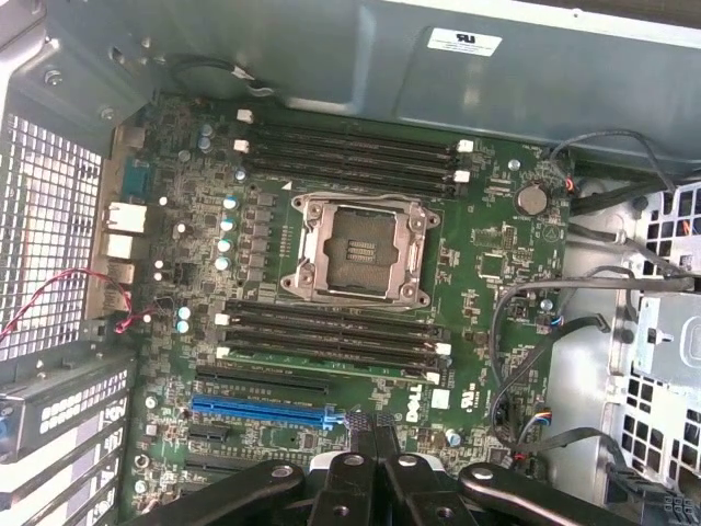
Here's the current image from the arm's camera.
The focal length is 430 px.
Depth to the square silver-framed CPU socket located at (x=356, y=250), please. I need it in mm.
Its depth is about 301 mm.
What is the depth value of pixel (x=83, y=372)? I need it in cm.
Looks like 24.0 cm.
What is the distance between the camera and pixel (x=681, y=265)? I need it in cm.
The camera is 28.7 cm from pixel (x=681, y=265).
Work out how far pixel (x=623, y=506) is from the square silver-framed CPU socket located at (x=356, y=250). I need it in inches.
Looks like 9.0 in.
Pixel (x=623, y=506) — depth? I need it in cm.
25.8 cm from the camera.
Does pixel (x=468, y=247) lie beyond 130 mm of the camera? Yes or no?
Yes.
